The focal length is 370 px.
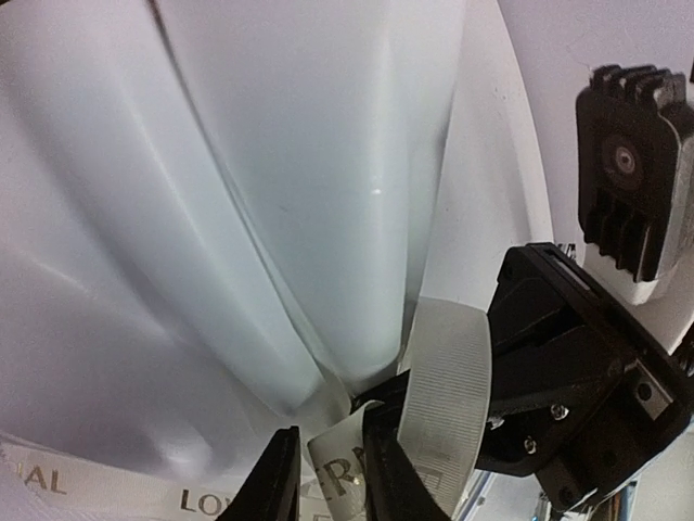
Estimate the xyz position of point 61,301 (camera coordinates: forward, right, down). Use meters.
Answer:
(0.100, -0.094, 0.016)

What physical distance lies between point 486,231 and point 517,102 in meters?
0.243

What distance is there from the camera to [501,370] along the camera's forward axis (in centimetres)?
9.9

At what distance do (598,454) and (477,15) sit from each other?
46.3cm

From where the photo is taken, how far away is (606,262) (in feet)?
0.311

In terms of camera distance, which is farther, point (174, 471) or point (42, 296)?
point (174, 471)

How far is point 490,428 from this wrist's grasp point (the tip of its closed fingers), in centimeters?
5.4

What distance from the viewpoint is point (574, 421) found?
0.093 meters

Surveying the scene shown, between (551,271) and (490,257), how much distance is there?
9.17 inches

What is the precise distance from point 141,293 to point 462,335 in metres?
0.112

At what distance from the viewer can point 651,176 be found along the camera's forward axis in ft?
0.225

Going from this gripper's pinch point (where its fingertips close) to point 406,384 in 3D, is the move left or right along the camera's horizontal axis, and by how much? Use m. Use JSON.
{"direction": "right", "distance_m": 0.021}

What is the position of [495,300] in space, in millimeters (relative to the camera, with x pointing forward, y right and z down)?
(129, 59, 17)

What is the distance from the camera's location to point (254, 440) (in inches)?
6.05

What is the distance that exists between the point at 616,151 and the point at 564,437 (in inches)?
3.62

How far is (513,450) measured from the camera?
0.353 feet

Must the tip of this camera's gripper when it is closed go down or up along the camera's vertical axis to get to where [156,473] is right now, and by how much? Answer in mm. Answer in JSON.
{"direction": "down", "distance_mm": 38}

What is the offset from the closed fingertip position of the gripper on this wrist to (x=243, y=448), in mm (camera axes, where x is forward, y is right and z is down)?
(56, -44, 38)

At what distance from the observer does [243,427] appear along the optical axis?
0.493 feet

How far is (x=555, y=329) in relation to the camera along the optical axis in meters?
0.109

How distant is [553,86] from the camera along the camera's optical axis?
1.550 ft

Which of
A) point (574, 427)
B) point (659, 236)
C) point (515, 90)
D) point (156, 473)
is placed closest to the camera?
point (659, 236)

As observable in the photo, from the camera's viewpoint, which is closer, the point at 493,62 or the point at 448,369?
the point at 448,369

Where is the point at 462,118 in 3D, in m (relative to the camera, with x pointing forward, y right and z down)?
(0.308, 0.113, -0.122)

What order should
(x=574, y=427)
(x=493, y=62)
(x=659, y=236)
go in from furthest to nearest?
1. (x=493, y=62)
2. (x=574, y=427)
3. (x=659, y=236)

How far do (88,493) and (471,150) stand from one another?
0.362m

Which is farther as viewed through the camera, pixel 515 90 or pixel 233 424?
pixel 515 90
